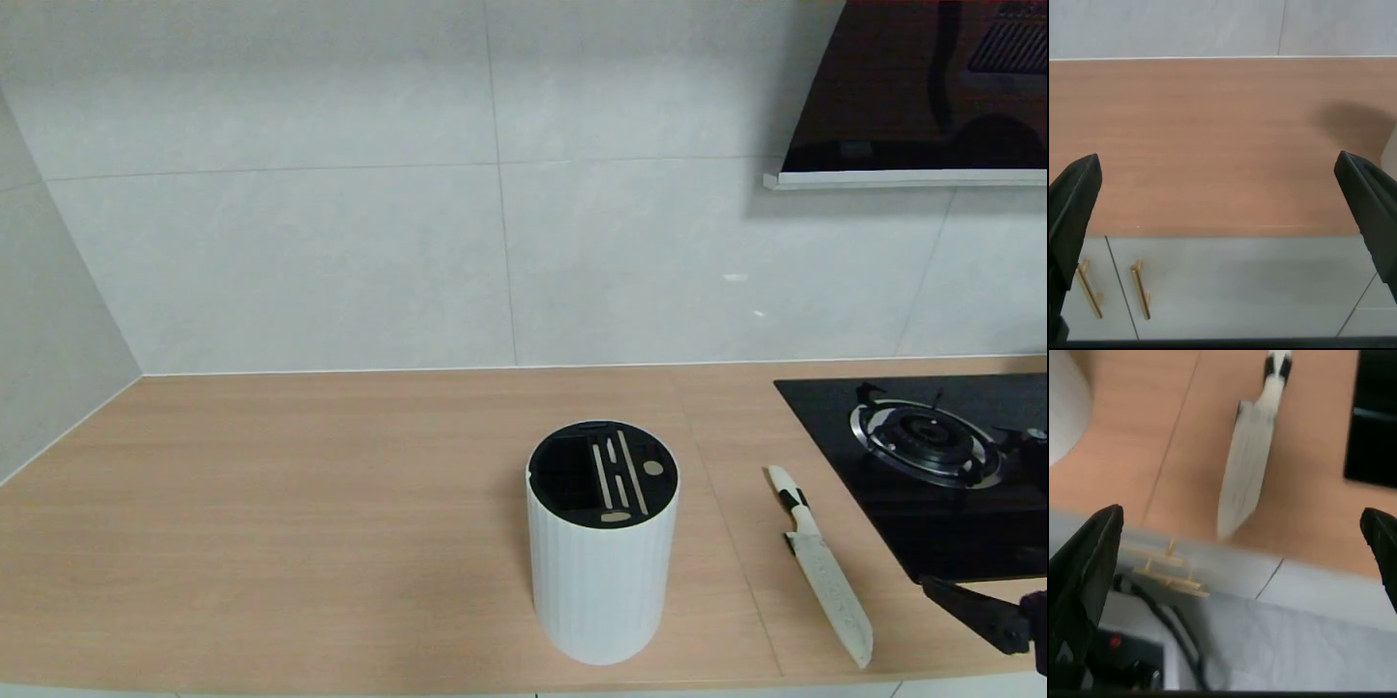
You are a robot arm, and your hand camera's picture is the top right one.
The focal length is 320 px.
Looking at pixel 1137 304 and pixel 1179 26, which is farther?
pixel 1179 26

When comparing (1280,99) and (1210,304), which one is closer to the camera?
(1210,304)

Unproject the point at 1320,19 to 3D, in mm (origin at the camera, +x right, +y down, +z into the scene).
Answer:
(243, -388, 810)

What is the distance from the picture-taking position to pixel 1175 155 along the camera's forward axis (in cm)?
50.5

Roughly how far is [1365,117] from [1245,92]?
0.246m

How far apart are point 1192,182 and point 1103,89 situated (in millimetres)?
376

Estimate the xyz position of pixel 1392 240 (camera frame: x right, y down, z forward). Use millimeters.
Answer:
(51, 20, 98)

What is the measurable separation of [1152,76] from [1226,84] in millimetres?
179

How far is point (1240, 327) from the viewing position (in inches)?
23.71

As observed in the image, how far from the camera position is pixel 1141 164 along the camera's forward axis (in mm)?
483

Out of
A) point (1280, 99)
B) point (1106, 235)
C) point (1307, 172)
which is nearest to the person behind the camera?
point (1106, 235)

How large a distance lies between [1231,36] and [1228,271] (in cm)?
61.2

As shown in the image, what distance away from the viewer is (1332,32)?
2.734 feet

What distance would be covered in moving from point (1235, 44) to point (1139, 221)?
1.998 ft

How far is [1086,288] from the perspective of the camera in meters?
0.452

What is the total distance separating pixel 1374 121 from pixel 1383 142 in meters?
0.074

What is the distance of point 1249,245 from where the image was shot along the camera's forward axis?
1.358 feet

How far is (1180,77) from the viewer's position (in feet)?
2.446

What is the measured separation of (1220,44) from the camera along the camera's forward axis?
0.826 meters

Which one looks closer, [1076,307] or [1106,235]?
[1106,235]

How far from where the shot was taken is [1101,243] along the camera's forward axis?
39.3 centimetres

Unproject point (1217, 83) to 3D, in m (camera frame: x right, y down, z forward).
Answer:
(-0.013, -0.209, 0.729)

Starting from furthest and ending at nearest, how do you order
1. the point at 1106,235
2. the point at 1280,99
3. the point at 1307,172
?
the point at 1280,99
the point at 1307,172
the point at 1106,235
